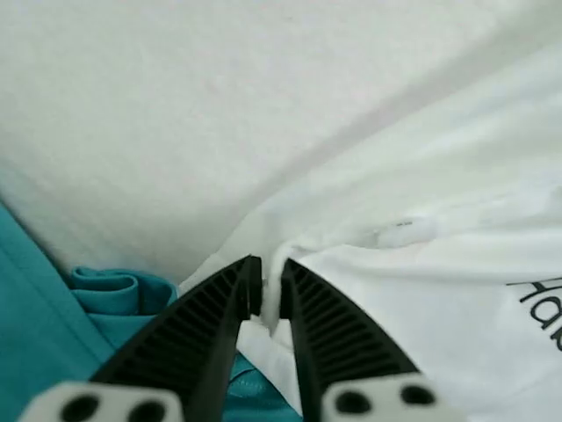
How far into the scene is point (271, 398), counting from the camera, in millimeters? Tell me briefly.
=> Looking through the camera, point (271, 398) is about 173 millimeters away.
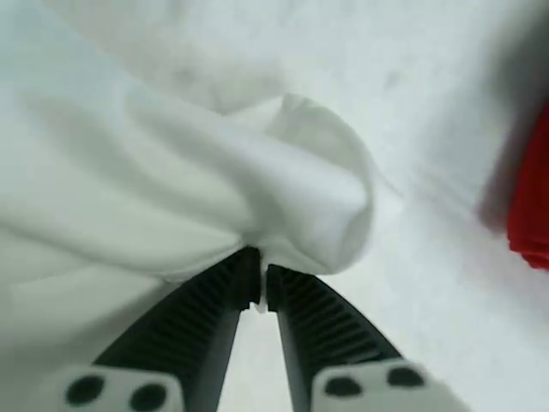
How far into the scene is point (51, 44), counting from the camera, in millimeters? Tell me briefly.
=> Looking through the camera, point (51, 44) is about 119 millimeters away.
